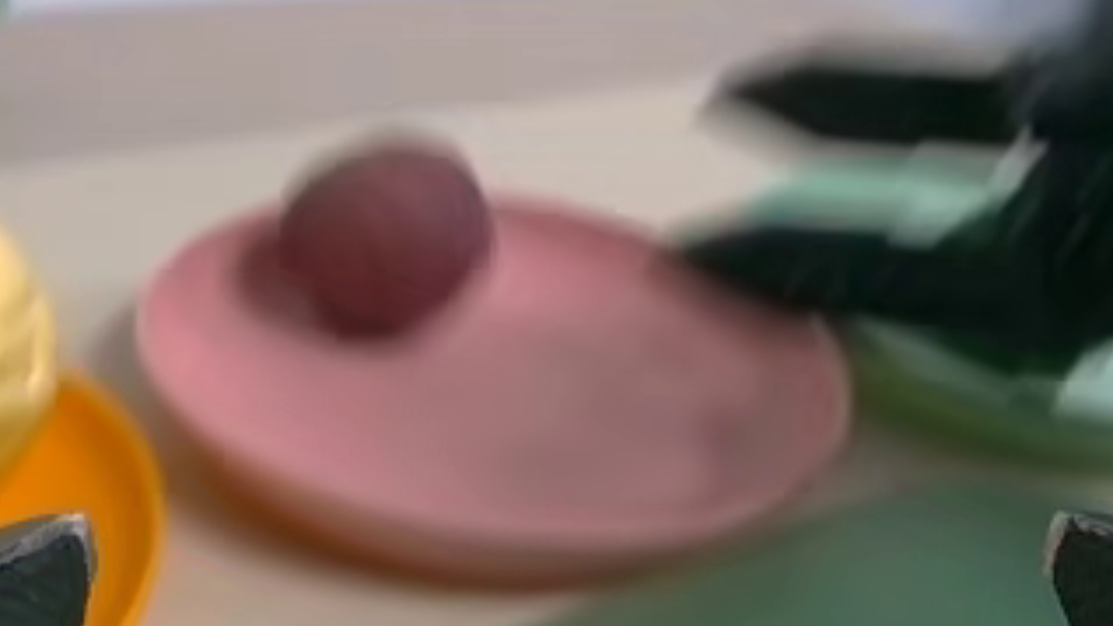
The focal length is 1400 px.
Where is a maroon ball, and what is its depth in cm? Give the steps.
Location: (390, 229)
Edges: (310, 295), (469, 168)
Size in pixels = sqrt((469 - 310)^2 + (295 - 168)^2) = 203 px
Actual size: about 5.9 cm
Distance = focal length * actual size / size in pixels = 1400 * 5.9 / 203 = 40.7 cm
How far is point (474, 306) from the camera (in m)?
0.438
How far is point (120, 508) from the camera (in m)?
0.317
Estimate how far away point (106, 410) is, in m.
0.339
